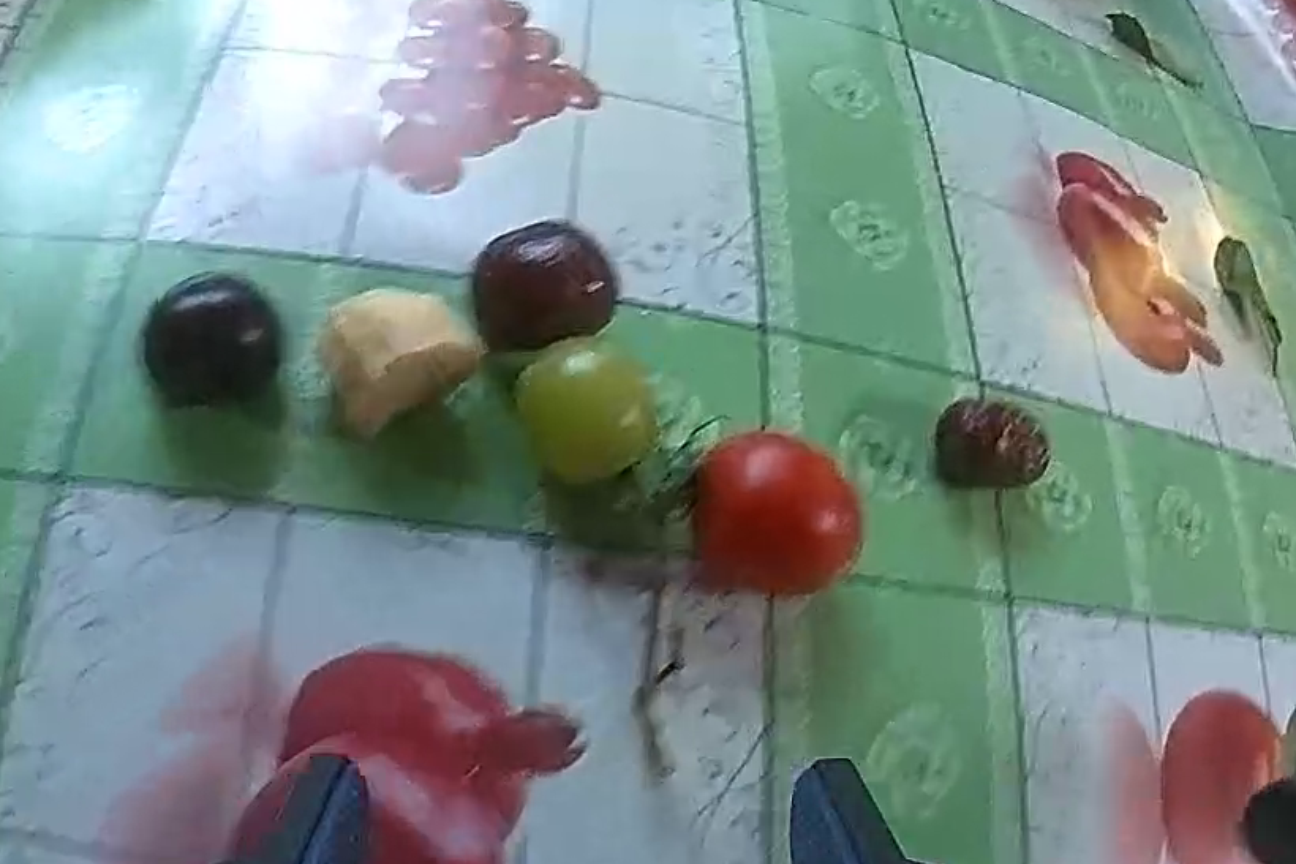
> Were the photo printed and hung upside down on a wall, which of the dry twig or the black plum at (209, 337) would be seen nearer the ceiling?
the dry twig
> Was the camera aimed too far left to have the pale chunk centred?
no
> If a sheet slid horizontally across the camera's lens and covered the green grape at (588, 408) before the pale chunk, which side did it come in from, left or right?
right
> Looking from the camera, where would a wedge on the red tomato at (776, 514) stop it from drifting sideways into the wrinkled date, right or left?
right
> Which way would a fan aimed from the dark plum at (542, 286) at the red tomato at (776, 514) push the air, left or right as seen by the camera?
right
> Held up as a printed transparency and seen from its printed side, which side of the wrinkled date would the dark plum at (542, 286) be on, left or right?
left
